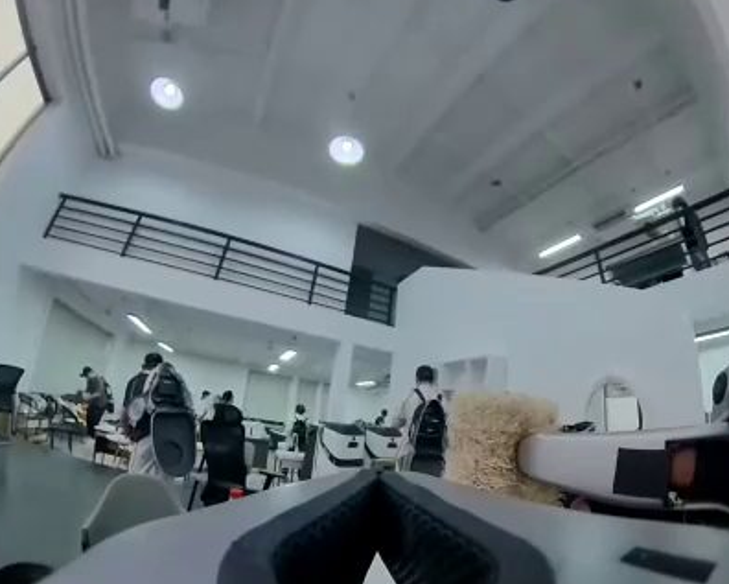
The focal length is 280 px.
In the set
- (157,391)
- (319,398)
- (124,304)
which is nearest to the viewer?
(157,391)

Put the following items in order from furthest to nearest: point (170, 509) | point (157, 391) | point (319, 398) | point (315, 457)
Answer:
point (319, 398) → point (315, 457) → point (157, 391) → point (170, 509)

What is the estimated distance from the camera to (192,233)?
155.91 inches

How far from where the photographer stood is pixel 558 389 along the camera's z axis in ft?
6.415

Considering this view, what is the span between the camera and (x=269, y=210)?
15.367 ft

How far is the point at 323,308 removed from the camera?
4398 millimetres

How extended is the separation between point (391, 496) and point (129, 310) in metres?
5.194

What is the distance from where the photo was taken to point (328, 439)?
9.640 ft

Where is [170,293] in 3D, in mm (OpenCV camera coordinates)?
(-2652, -45, 3420)

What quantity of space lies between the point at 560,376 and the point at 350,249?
396.8 cm

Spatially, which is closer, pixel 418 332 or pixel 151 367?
pixel 151 367

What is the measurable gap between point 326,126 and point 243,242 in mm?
2306

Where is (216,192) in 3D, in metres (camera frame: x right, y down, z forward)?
(-2.466, -1.721, 4.372)

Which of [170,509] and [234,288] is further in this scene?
[234,288]

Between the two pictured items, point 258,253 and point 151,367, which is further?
point 258,253

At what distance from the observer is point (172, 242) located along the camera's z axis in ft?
12.375

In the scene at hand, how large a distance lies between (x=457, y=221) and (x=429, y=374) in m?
4.746

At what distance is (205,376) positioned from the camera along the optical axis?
5.066 metres

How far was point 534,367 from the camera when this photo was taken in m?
2.238

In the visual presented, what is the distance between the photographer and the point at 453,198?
18.575 feet

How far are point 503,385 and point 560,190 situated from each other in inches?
186.40

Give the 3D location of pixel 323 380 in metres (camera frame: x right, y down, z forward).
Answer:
(-0.861, 1.798, 5.469)

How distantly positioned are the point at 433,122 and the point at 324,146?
184.0 centimetres
